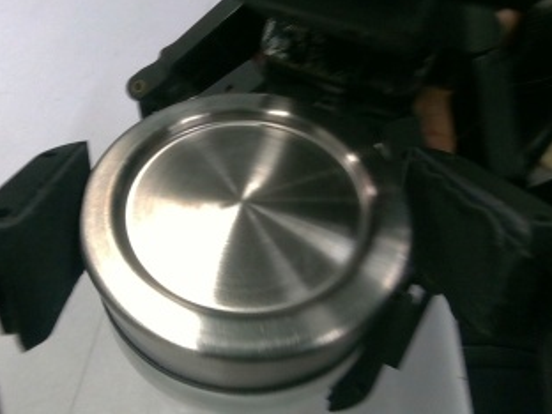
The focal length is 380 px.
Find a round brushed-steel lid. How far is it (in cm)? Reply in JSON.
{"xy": [245, 218], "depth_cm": 8.2}
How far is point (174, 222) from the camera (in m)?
0.081
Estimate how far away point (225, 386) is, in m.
0.071
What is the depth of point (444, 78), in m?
0.121
